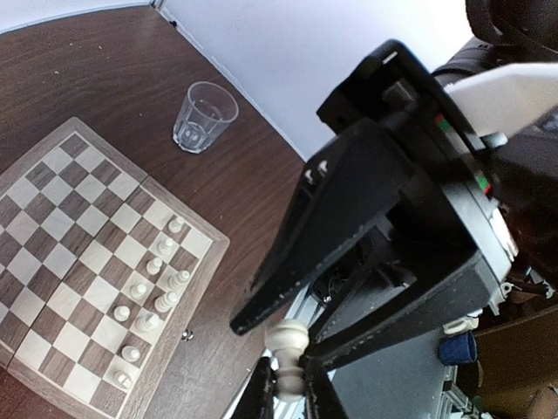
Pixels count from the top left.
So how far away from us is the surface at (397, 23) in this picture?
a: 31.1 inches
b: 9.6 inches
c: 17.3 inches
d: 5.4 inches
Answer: c: 17.3 inches
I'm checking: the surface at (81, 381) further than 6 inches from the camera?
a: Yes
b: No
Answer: a: Yes
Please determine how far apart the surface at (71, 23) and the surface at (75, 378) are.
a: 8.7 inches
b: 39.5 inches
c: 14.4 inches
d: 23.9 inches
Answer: d: 23.9 inches
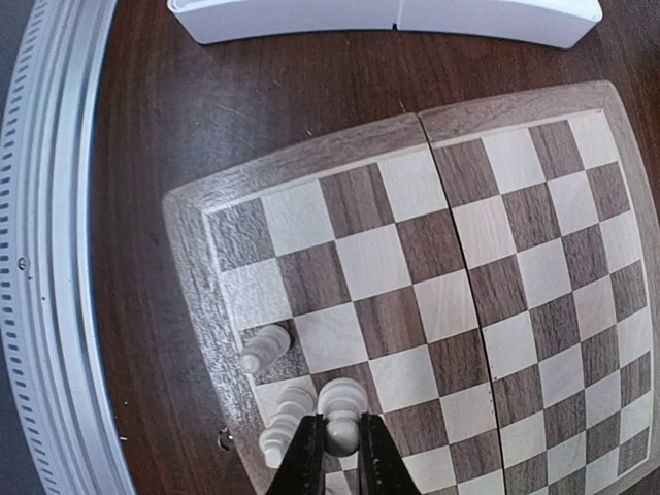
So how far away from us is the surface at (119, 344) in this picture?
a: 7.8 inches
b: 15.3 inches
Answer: a: 7.8 inches
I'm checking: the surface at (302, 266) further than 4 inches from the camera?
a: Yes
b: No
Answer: a: Yes
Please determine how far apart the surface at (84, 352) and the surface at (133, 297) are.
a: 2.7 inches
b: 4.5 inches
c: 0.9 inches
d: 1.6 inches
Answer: a: 2.7 inches
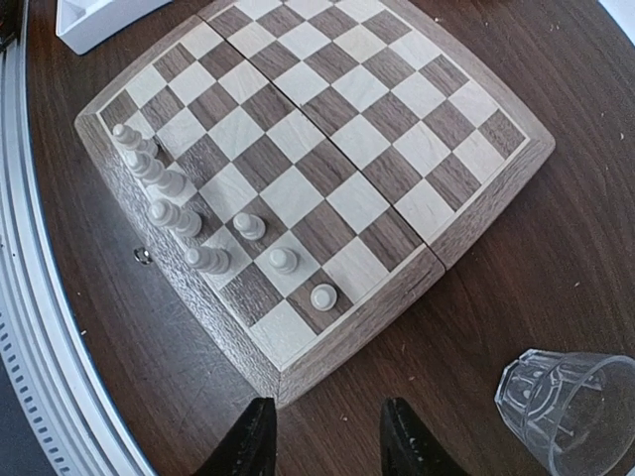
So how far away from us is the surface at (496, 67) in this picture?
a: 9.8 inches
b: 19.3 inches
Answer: a: 9.8 inches
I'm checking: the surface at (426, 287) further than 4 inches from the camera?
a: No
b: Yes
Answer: b: Yes
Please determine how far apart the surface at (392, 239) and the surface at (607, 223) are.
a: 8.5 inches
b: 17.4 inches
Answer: a: 8.5 inches
